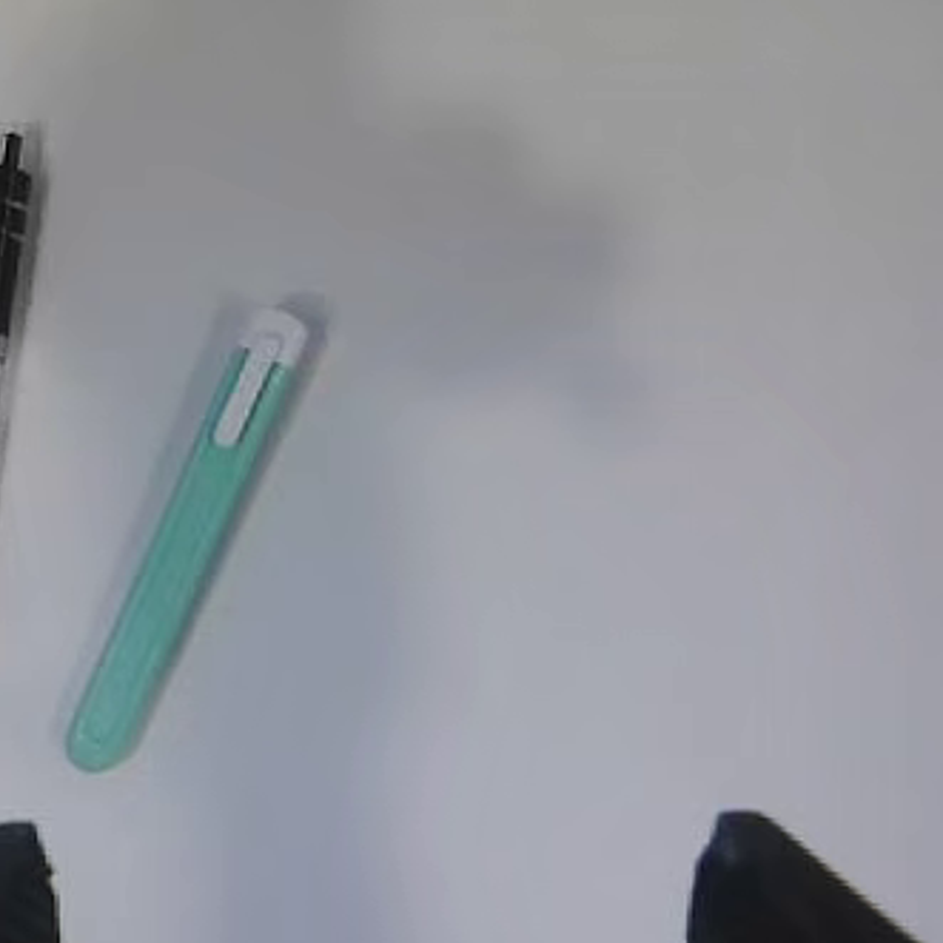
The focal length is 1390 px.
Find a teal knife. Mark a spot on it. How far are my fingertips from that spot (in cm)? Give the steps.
Where the fingertips would meet: at (360, 861), depth ≈ 12.1 cm
Teal knife: at (186, 548), depth ≈ 35.2 cm
Ahead = object depth - fingertip depth = 35.2 - 12.1 = 23.1 cm
Right of the fingertips ≈ -4.6 cm
Down from the fingertips ≈ -3.0 cm
Total distance = sqrt(ahead^2 + right^2 + down^2) = sqrt(23.1^2 + (-4.6)^2 + (-3.0)^2) = 23.7 cm
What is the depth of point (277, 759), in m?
0.361
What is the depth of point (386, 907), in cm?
35.9
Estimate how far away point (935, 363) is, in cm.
34.3
